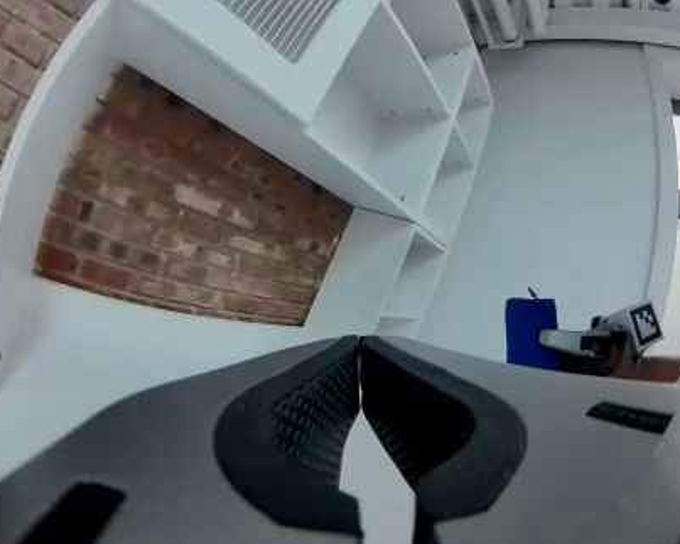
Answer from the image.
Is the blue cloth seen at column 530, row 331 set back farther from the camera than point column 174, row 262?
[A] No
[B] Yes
A
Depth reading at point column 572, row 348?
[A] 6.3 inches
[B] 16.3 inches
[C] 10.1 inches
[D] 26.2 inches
C
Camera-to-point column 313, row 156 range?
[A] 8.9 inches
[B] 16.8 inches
B
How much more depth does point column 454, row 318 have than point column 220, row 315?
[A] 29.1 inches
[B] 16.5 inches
B
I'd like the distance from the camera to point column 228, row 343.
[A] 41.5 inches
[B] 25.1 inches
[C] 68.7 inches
B
